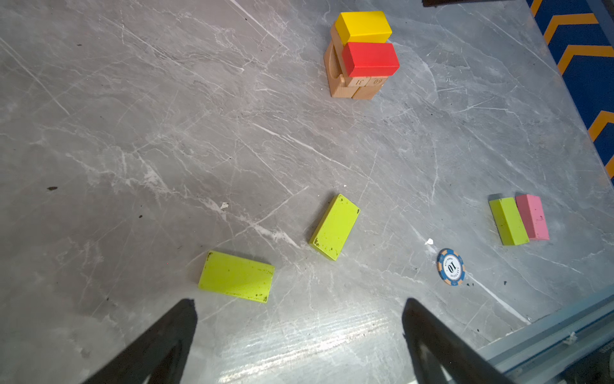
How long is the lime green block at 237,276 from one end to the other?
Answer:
2.4 inches
